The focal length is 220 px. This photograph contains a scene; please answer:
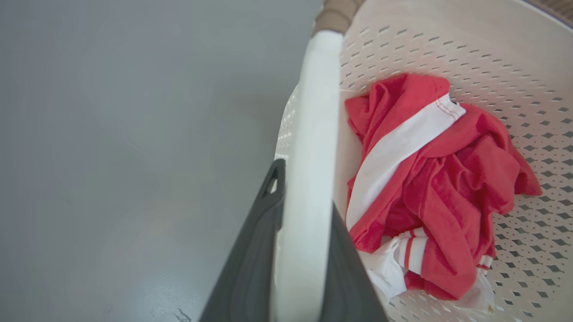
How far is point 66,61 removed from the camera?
28.6cm

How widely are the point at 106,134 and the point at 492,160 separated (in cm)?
40.3

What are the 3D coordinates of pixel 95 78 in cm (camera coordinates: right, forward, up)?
(-26.1, 28.8, 10.5)

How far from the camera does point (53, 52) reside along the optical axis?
281mm

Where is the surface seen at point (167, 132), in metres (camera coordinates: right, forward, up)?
(-0.135, 0.248, 0.025)

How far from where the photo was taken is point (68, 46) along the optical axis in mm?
287

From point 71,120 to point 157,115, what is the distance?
0.471 feet

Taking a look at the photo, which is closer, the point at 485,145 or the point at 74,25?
the point at 485,145

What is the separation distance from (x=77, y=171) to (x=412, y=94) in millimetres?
382

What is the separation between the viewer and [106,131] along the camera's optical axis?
0.264m

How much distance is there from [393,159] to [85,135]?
0.357 m

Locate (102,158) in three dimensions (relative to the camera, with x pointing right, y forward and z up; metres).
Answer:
(-0.225, 0.261, -0.005)

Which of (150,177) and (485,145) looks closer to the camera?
(485,145)

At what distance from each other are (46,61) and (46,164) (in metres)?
0.147

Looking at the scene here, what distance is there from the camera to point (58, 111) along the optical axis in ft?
0.911

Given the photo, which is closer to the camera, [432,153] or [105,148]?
[432,153]

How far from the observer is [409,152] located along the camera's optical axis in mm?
162

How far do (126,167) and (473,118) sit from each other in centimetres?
35.3

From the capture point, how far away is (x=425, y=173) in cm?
17.2

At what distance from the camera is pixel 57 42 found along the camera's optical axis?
0.928 ft

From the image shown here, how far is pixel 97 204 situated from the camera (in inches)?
10.21
